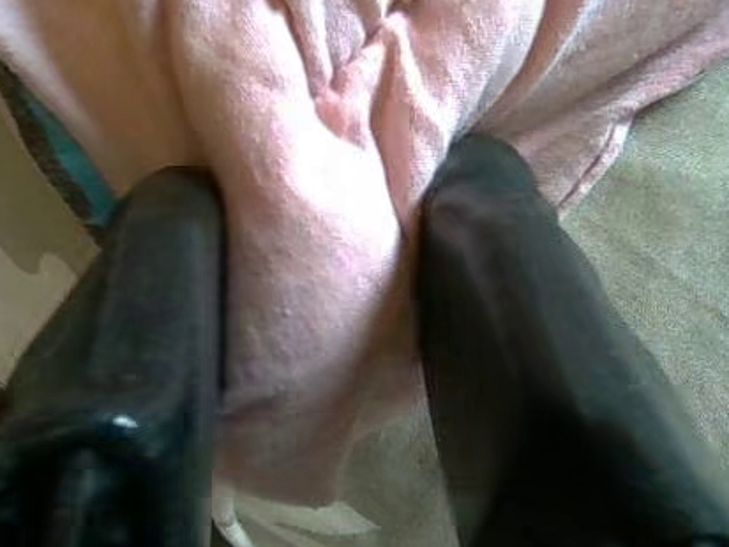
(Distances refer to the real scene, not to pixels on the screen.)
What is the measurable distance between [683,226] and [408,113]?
0.043 meters

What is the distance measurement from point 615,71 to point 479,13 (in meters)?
0.026

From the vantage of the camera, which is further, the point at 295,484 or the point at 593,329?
the point at 295,484

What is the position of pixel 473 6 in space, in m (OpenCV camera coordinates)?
(0.012, -0.030, 0.081)

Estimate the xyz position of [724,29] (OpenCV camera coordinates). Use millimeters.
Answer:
(47, -32, 98)

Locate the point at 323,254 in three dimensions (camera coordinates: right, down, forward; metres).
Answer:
(-0.005, -0.002, 0.075)

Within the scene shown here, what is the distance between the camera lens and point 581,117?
0.099 m

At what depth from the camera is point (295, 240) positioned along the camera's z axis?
7.4 centimetres

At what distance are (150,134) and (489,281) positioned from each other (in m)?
0.045

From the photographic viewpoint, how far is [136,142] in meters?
0.088

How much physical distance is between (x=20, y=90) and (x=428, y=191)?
0.191 feet

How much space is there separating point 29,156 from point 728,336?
97 mm

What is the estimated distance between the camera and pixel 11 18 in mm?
83

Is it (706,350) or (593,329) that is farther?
(706,350)

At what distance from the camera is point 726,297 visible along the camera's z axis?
0.098 m

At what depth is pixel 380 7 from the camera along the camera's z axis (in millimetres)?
79

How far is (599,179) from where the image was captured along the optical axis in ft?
0.332

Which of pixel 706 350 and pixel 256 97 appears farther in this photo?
pixel 706 350

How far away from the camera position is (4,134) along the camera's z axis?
0.306 ft

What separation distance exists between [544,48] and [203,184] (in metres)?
0.045

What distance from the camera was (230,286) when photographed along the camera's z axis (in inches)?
2.97
